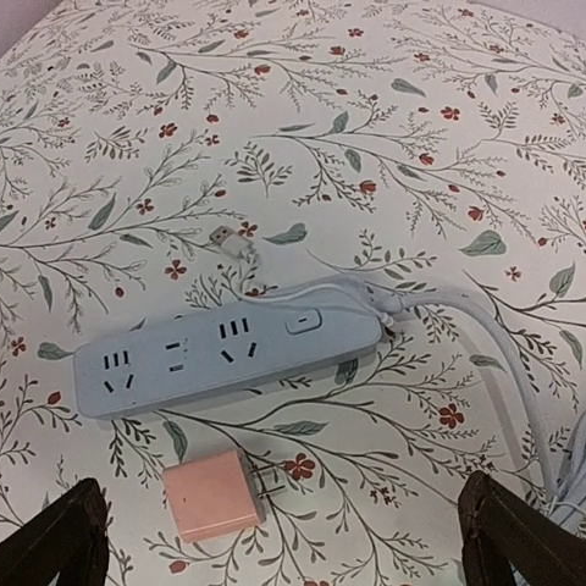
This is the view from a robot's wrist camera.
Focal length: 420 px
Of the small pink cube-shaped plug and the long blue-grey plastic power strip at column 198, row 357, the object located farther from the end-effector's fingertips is the long blue-grey plastic power strip.
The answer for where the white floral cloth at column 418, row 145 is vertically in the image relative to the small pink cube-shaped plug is up.
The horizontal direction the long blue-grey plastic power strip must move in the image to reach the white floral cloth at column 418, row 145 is right.
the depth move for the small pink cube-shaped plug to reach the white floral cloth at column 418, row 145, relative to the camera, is farther
